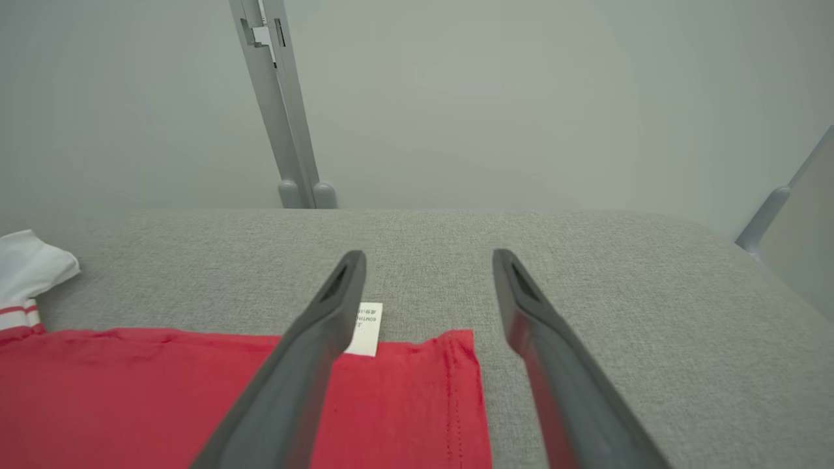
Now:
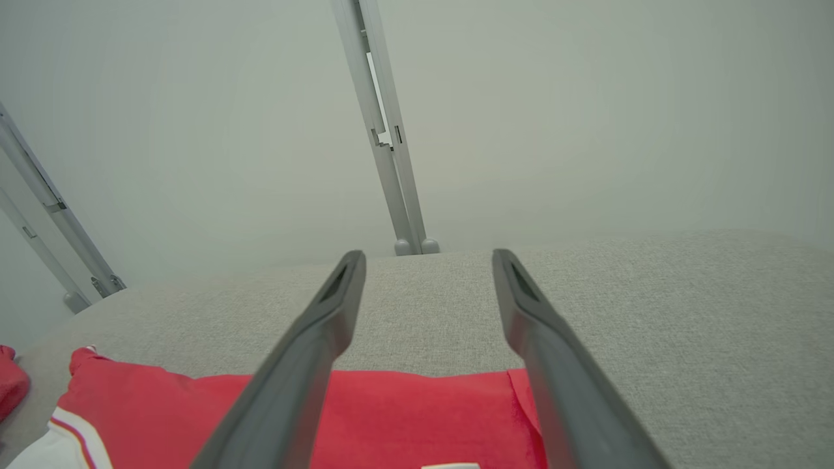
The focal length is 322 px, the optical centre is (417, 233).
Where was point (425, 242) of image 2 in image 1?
[317, 186]
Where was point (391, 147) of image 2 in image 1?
[271, 53]
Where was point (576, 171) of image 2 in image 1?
[500, 122]
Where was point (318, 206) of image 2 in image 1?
[167, 124]
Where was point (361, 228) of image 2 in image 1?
[233, 161]
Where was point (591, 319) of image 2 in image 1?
[494, 340]
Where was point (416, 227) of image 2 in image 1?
[306, 167]
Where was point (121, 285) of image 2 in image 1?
out of view
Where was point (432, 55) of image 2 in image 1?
out of view
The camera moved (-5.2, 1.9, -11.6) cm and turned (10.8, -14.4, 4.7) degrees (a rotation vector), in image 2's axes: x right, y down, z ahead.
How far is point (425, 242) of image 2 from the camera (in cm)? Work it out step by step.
Same point in image 1: (317, 186)
Lens distortion: small
Without the rotation = (317, 186) rotated by (-10.8, 14.4, -4.7) degrees = (401, 253)
Parallax in x = 401 − 425 = -24 px
Pixels from centre = 401 − 417 = -16 px
Depth = (focal length × move right − pixels from centre × move ahead) ÷ parallax = (322 × (-5.2) − (-16) × (-11.6)) ÷ (-24) = (-1674.4 − 185.6) ÷ (-24) = -1860 ÷ (-24) = 77.5 cm
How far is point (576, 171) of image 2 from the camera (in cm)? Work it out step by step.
Same point in image 1: (500, 122)
Lens distortion: small
Without the rotation = (500, 122) rotated by (-10.8, 14.4, -4.7) degrees = (580, 169)
Parallax in x = 580 − 576 = 4 px, too small to triangulate
Depth ≈ 63.0 cm
